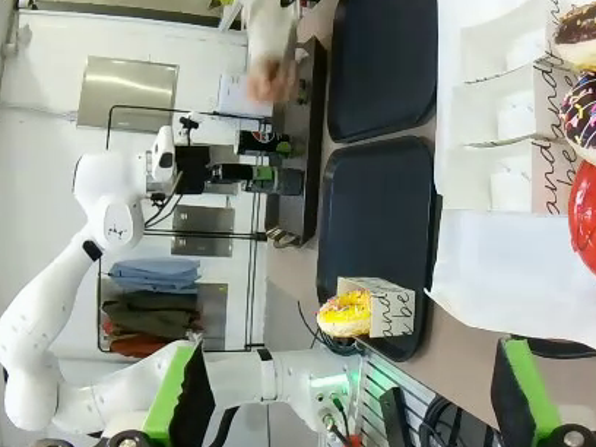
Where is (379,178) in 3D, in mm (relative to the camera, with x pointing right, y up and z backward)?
(106, 59, -689)

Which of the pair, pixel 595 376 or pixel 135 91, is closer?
pixel 595 376

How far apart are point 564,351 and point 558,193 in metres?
0.11

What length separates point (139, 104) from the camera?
4511 mm

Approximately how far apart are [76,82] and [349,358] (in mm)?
4142

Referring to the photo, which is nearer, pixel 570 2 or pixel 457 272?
pixel 570 2

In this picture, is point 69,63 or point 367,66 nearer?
point 367,66

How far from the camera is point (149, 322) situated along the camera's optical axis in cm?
470.6

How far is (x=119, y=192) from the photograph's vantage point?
863 millimetres

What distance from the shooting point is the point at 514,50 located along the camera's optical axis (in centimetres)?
38.6

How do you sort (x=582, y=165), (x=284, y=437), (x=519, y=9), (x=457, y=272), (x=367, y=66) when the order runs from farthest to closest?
(x=284, y=437), (x=367, y=66), (x=457, y=272), (x=519, y=9), (x=582, y=165)

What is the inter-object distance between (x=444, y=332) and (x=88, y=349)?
4.68 metres

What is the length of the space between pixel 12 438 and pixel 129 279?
204.0 cm

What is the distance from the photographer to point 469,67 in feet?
1.43

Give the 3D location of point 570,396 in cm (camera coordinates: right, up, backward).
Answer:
(20.3, -13.3, -34.8)

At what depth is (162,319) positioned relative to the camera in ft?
15.55

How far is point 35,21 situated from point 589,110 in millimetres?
4964

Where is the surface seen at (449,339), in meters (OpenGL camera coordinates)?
(0.153, -0.120, -0.517)

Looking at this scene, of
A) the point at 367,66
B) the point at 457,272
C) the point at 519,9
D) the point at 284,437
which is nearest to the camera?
the point at 519,9

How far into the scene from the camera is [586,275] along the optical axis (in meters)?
0.34

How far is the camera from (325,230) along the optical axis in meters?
0.87

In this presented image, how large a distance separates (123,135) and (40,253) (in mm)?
1305

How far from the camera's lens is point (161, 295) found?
4716 millimetres
